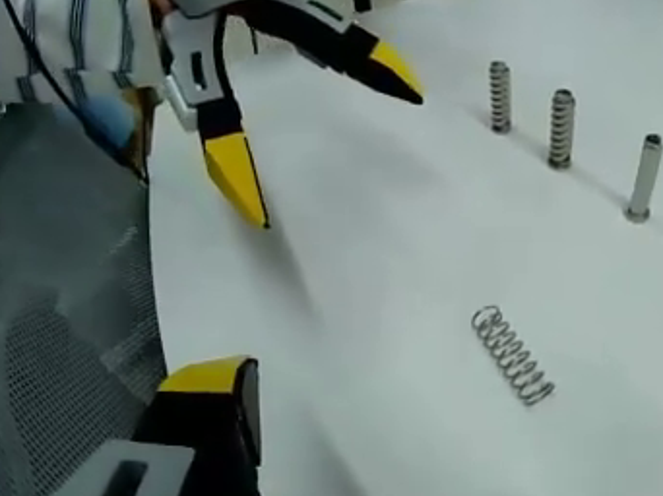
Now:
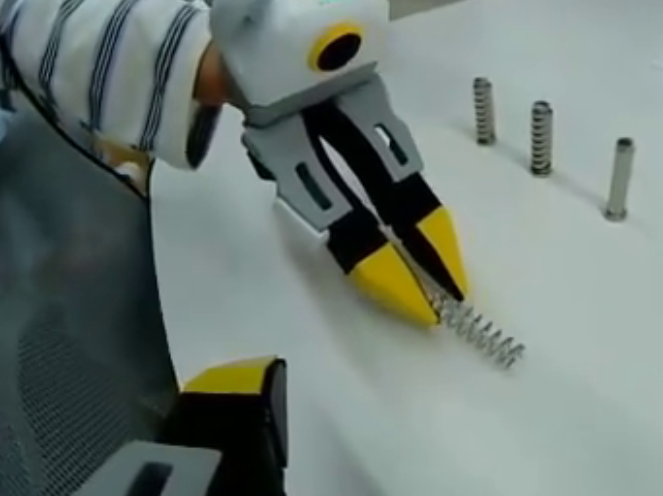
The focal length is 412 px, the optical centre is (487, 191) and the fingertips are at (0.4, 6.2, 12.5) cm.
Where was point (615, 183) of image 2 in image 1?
[640, 181]
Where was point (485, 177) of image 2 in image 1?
[500, 167]
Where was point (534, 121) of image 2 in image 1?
[554, 110]
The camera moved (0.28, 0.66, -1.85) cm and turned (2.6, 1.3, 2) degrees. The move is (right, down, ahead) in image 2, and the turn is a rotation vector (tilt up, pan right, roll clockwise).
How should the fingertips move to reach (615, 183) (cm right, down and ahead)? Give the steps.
In image 1: (640, 181)
Lens distortion: too large to triangulate
Depth by eye ≈ 25.5 cm
Right of the camera ≈ 8.2 cm
Down from the camera ≈ -0.5 cm
Offset = (right, down, depth) − fingertips = (8.2, -0.5, 25.5) − (0.4, 6.2, 12.5) = (7.8, -6.7, 13.0) cm
Between the fingers? no
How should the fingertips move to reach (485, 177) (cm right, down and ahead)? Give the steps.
In image 1: (500, 167)
Lens distortion: small
Corrected for the turn = (500, 167) rotated by (-2.6, -1.3, -2) degrees = (490, 185)
Disparity in y = 185 − 177 = 8 px, too small to triangulate
Depth by eye ≈ 31.5 cm
Right of the camera = (x − centre x) × depth / focal length = (485 − 487) × 31.5 / 412 = -0.2 cm
Down from the camera = (y − centre y) × depth / focal length = (177 − 191) × 31.5 / 412 = -1.1 cm
Offset = (right, down, depth) − fingertips = (-0.2, -1.1, 31.5) − (0.4, 6.2, 12.5) = (-0.6, -7.3, 19.0) cm
Between the fingers? no
